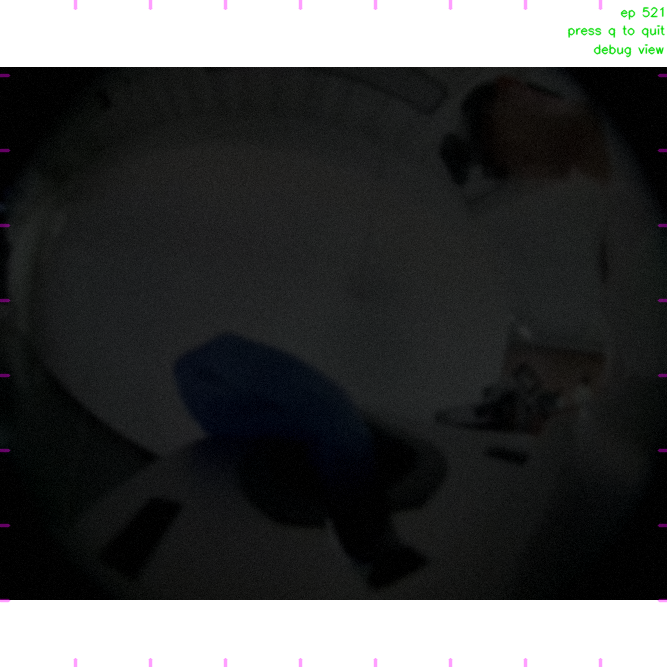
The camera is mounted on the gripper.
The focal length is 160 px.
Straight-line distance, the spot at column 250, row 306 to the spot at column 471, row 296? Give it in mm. Straight line: 1466 mm.
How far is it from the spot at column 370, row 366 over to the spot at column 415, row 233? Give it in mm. Roughly 832 mm.
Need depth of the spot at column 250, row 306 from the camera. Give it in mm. 611 mm, roughly.
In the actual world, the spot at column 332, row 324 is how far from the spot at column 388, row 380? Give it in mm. 437 mm
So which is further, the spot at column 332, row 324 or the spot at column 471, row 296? That would be the spot at column 471, row 296.
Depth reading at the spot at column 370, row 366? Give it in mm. It's about 771 mm away.
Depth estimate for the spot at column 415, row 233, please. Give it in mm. It's about 797 mm away.
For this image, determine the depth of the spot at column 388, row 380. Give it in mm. Somewhere near 807 mm.
